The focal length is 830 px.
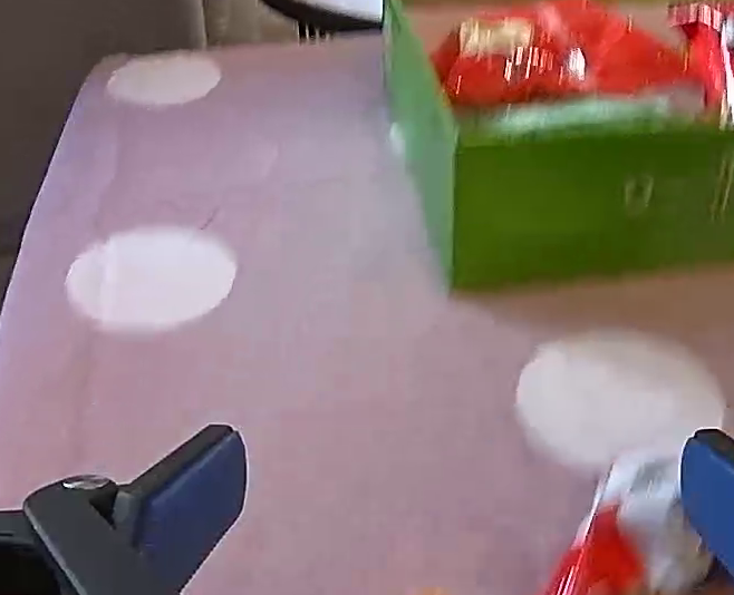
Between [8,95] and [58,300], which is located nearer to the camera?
[58,300]

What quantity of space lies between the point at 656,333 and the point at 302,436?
13.5 centimetres

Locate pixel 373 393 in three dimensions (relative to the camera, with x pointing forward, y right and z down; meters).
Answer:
(0.280, 0.002, 0.032)

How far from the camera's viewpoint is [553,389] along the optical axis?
0.279 meters

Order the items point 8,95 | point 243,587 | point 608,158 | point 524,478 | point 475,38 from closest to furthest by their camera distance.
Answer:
point 243,587 < point 524,478 < point 608,158 < point 475,38 < point 8,95

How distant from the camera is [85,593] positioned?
7.6 centimetres

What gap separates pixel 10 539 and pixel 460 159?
0.219 metres

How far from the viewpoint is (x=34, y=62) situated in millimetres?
619

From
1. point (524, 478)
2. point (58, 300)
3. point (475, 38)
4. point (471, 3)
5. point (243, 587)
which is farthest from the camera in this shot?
point (471, 3)

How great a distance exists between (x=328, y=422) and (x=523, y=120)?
0.156m

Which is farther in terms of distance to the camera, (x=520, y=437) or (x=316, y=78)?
(x=316, y=78)

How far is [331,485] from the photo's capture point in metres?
0.251

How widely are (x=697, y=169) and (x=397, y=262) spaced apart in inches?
4.91

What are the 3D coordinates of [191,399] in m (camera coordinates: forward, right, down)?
(0.280, -0.060, 0.035)

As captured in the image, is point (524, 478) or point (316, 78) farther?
point (316, 78)

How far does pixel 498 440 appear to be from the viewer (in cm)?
26.2

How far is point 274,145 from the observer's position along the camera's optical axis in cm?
41.9

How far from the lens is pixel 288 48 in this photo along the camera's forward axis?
1.723 feet

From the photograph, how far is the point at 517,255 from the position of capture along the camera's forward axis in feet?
1.023

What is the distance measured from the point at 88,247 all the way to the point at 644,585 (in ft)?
0.863

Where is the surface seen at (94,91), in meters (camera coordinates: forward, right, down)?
(0.478, -0.167, -0.122)

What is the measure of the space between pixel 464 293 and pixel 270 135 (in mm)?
161

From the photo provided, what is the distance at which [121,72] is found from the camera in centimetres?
50.1
